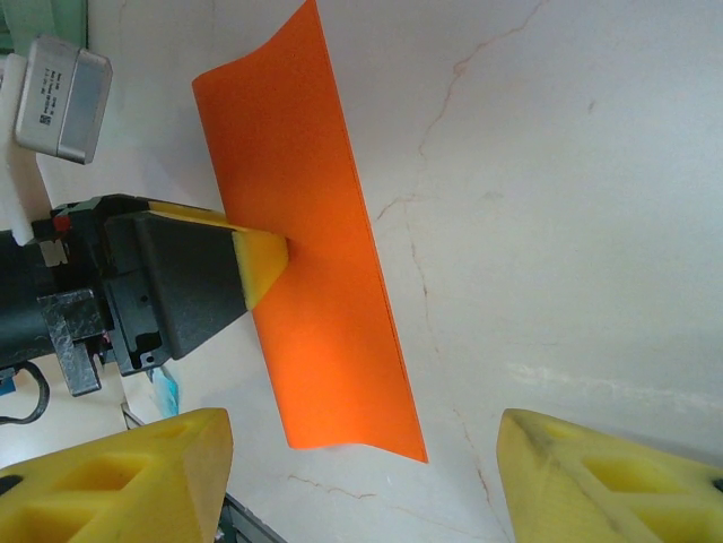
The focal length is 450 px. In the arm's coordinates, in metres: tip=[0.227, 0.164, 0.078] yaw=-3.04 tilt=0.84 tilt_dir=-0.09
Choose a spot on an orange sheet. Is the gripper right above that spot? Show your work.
Orange sheet: pixel (269, 106)
Spot straight below the gripper: (528, 332)
Error right in the image: about -0.140 m
Error up in the image: about 0.070 m
Image right, in the arm's axes = (cos(yaw), sin(yaw)) = (cos(-3.04), sin(-3.04)) = (-0.995, -0.101)
Image up, in the arm's axes = (-sin(yaw), cos(yaw)) = (0.101, -0.995)
Move = error right * image right + error up * image up = -0.140 * (-0.995, -0.101) + 0.070 * (0.101, -0.995) = (0.146, -0.056) m
Target = tip + move = (0.227, 0.164) + (0.146, -0.056) = (0.373, 0.108) m
Distance to move = sqrt(0.146^2 + (-0.056)^2) = 0.156 m
Lined up (within 0.02 m)? 0.156 >= 0.02, so no
